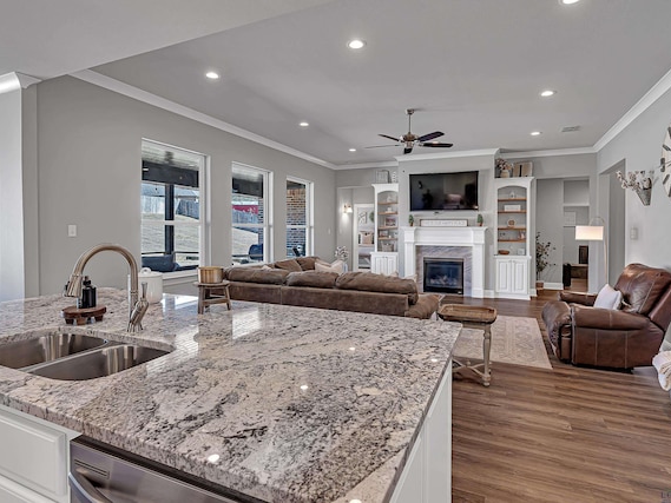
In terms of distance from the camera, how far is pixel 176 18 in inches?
98.6

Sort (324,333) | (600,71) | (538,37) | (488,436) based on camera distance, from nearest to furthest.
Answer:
(324,333) → (488,436) → (538,37) → (600,71)

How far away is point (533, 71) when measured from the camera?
3.89m

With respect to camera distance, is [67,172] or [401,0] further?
[67,172]

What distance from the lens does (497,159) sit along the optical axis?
25.8 ft

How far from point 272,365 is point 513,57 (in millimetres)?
3709

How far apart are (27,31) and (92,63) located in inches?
19.8

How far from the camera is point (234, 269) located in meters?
4.09

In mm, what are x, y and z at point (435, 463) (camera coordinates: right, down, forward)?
(305, 646, 1182)

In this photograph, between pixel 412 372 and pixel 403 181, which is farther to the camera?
pixel 403 181

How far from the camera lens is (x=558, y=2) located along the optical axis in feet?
8.93

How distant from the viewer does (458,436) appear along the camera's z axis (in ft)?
7.87

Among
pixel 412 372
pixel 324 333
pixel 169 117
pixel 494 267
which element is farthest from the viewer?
pixel 494 267

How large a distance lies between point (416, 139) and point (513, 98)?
4.00ft

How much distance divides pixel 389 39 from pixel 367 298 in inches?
86.9

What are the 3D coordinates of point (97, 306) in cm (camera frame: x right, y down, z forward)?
(-110, 26, 181)

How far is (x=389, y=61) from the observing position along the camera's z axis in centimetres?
370

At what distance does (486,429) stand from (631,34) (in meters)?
3.32

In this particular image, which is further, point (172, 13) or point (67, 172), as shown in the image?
point (67, 172)

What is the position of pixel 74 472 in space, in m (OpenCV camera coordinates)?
(-0.59, 0.50, 0.89)

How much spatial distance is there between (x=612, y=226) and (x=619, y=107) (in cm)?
286

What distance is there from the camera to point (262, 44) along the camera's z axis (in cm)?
335

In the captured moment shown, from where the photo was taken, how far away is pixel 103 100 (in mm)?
4220
